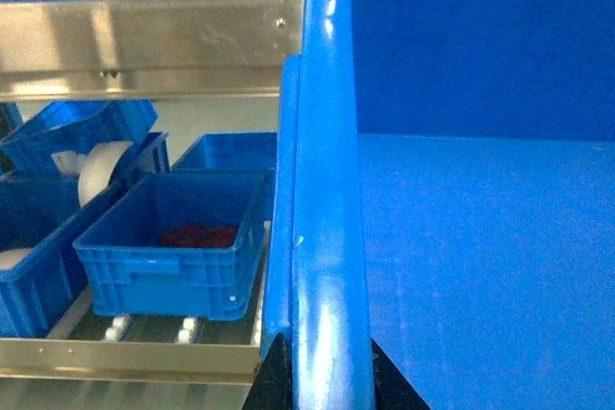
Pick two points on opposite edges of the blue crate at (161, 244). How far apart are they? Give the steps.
Physical span ≈ 36.9 cm
Opposite edges: (77, 241), (261, 248)
Span in pixels = √((261 - 77)² + (248 - 241)²) = 184 px
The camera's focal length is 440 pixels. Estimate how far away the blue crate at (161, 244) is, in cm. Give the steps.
Distance = focal length × physical span / span in pixels = 440 × 36.9 / 184 = 88.2 cm
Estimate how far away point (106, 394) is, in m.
1.044
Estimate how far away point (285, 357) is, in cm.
8.5
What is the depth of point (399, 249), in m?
0.277
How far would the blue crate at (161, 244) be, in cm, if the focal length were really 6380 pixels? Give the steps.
Distance = focal length × physical span / span in pixels = 6380 × 36.9 / 184 = 1279.5 cm
